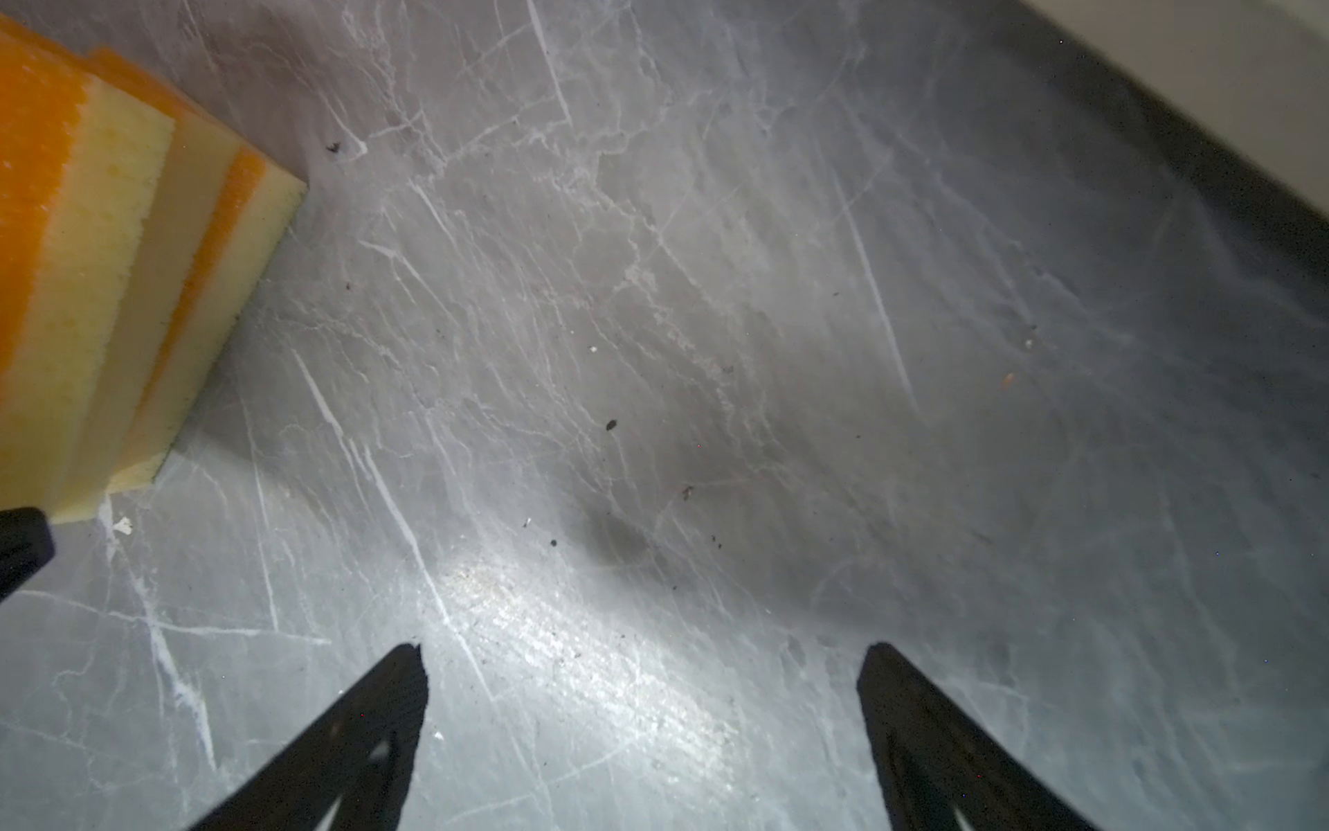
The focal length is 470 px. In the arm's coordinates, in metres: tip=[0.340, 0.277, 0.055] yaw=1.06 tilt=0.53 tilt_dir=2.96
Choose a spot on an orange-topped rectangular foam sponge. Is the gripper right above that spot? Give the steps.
Orange-topped rectangular foam sponge: at (205, 145)
Spot straight below the gripper: (669, 595)
Offset right in the image ≈ -0.124 m
Offset up in the image ≈ 0.117 m
Image right, in the arm's axes = (cos(yaw), sin(yaw)) = (cos(1.06), sin(1.06)) = (0.489, 0.872)
Image up, in the arm's axes = (-sin(yaw), cos(yaw)) = (-0.872, 0.489)
Move = offset right × image right + offset up × image up = -0.124 × (0.489, 0.872) + 0.117 × (-0.872, 0.489) = (-0.163, -0.051) m
New position = tip + move = (0.340, 0.277) + (-0.163, -0.051) = (0.177, 0.226) m
Distance to move = √((-0.163)² + (-0.051)²) = 0.171 m
Lined up (within 0.02 m)? 0.171 ≥ 0.02, so no
